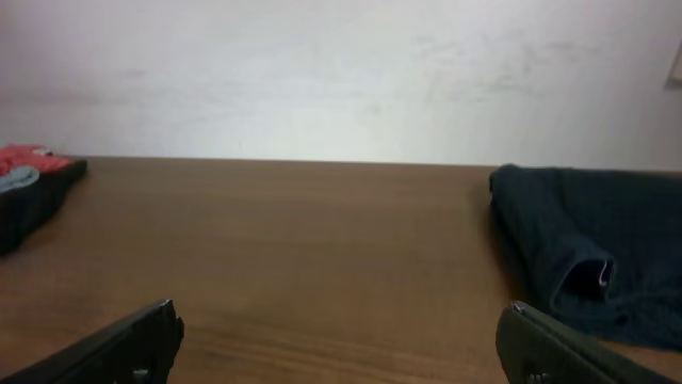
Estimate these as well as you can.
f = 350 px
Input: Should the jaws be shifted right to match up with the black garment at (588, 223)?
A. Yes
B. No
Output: A.
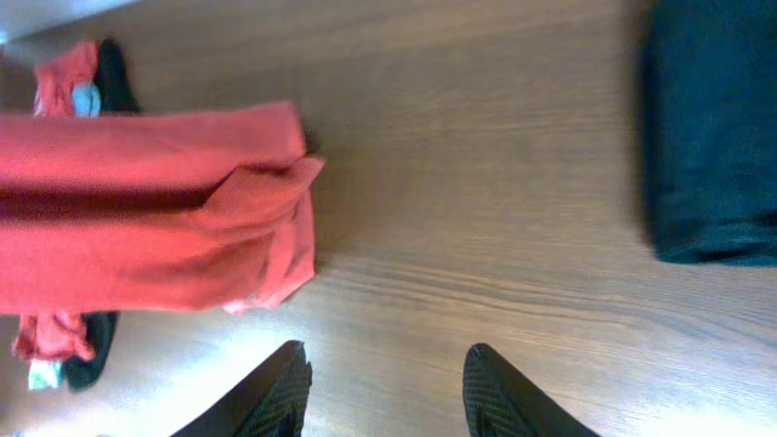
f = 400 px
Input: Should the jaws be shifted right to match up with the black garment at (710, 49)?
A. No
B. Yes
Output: B.
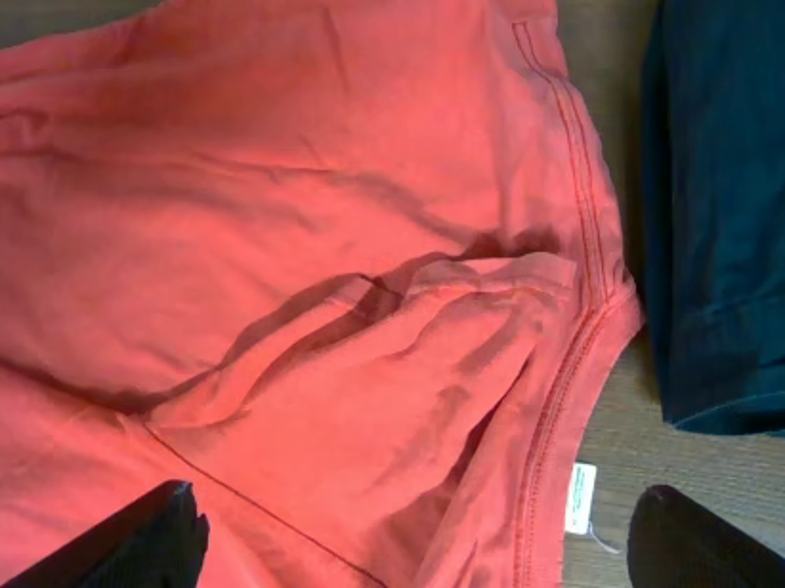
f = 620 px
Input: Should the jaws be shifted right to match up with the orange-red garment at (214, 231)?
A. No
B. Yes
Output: A.
